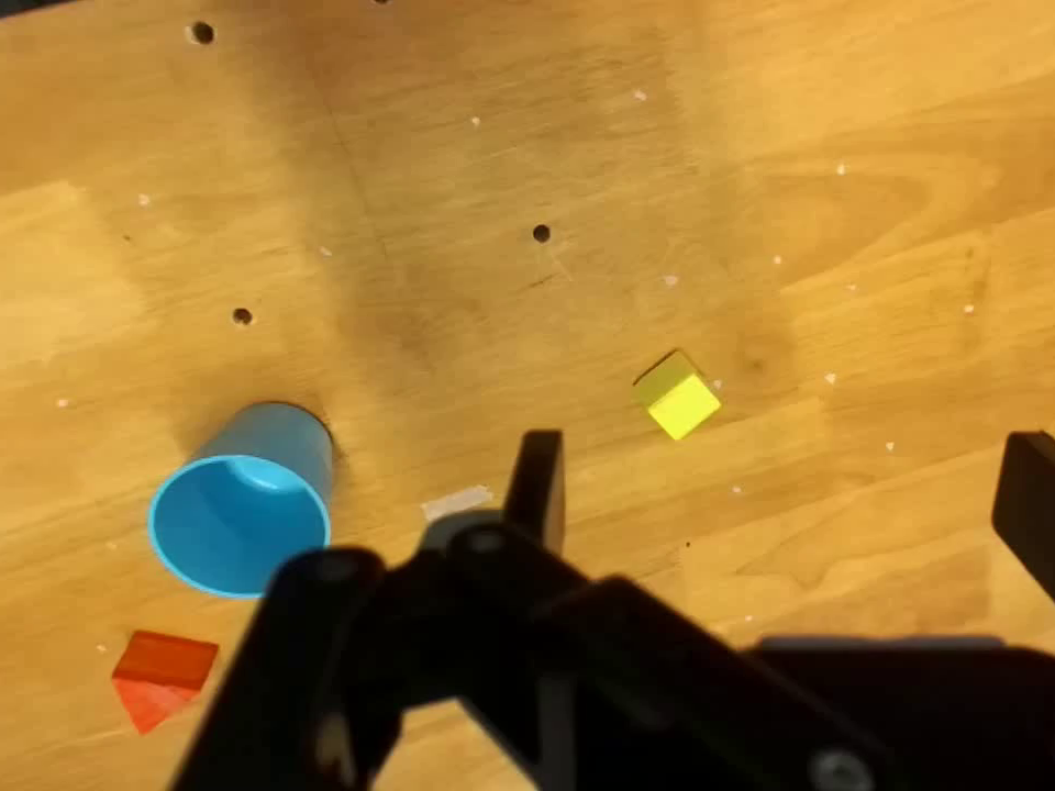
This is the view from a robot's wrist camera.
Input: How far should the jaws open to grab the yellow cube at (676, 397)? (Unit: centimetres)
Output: Around 3.5 centimetres across.
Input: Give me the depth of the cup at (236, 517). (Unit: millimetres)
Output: Close to 421 millimetres.
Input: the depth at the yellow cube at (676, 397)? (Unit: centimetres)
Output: Close to 45.3 centimetres.
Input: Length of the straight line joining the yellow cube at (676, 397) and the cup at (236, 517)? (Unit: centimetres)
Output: 24.1 centimetres or so.
